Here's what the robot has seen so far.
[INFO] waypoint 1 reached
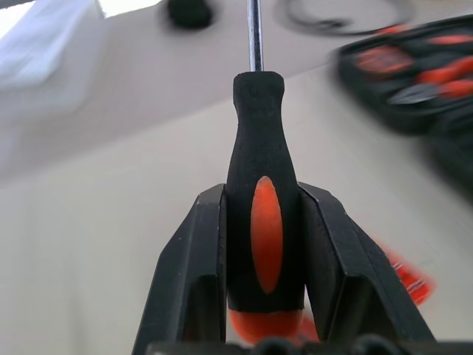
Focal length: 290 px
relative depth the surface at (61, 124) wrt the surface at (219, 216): 8.7 inches
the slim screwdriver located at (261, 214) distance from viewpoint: 3.0 inches
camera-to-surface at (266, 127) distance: 3.4 inches
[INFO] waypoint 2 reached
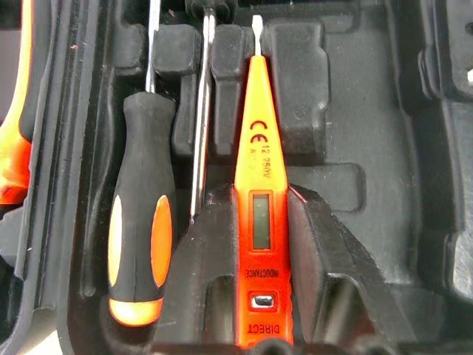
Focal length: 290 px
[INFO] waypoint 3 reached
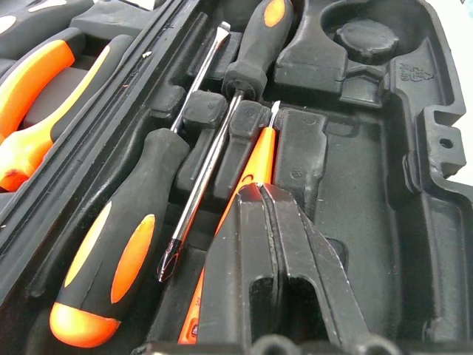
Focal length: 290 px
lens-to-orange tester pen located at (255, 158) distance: 4.6 inches
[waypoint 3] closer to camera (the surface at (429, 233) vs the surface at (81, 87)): the surface at (429, 233)
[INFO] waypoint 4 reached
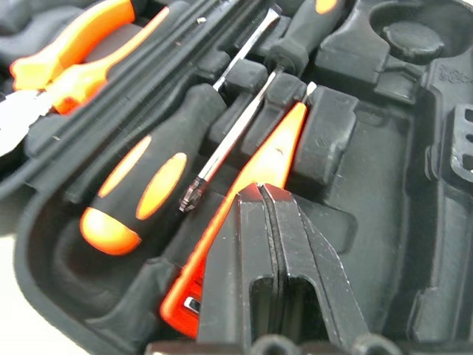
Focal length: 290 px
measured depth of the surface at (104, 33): 6.6 inches
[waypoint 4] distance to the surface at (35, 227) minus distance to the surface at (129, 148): -1.1 inches
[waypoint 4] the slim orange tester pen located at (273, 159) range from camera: 4.4 inches
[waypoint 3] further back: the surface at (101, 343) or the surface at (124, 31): the surface at (124, 31)
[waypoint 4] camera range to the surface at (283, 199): 3.2 inches
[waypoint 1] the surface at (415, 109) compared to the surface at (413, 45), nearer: the surface at (415, 109)
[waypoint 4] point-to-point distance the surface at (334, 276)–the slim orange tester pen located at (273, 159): 2.4 inches
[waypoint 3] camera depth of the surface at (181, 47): 6.3 inches
